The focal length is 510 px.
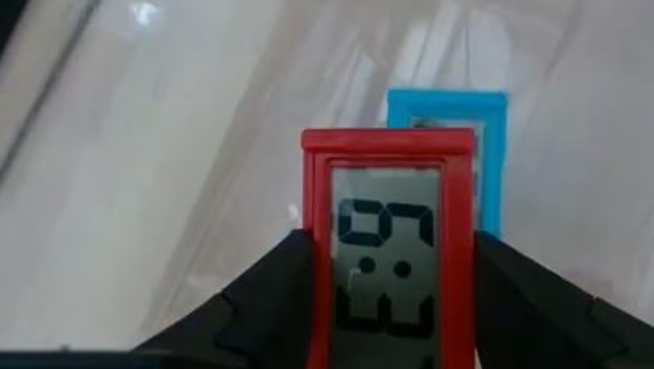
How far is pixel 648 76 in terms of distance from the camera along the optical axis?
155 millimetres

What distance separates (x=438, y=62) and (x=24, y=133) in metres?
0.156

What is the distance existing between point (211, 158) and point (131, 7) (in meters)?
0.069

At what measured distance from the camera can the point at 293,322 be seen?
7.9 centimetres

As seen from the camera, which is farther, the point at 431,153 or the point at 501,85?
the point at 501,85

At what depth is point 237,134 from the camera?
17.9 cm

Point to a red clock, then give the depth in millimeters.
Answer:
(390, 268), 100 millimeters

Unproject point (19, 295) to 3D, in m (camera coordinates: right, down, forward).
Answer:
(-0.111, 0.040, 0.187)

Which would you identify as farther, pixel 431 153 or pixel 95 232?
pixel 95 232

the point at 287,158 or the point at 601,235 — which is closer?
the point at 601,235

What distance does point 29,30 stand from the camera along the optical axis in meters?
0.200

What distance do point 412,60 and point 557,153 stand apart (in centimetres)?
5.5

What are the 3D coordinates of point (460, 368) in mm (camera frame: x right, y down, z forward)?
(25, 34, 96)

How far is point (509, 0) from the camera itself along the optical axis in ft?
0.544

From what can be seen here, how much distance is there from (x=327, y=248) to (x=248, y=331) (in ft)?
0.126

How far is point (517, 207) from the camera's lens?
0.518ft

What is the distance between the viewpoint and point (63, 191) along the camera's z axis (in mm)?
189

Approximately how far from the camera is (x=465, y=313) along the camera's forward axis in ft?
0.315

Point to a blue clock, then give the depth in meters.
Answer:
(494,147), 0.144 meters
